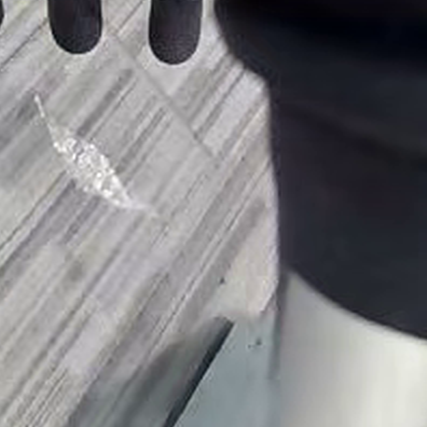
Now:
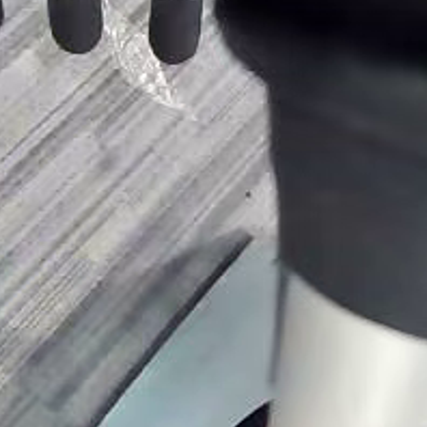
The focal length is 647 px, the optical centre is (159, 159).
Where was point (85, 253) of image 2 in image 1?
[66, 367]
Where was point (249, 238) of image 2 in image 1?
[229, 324]
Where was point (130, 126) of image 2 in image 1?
[93, 233]
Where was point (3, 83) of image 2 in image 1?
out of view
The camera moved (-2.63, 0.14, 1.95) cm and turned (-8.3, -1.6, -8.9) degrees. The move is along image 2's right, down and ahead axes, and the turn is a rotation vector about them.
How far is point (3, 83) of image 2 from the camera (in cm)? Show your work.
Match in image 1: out of view, so can't triangulate
Depth by eye ~ 65.3 cm
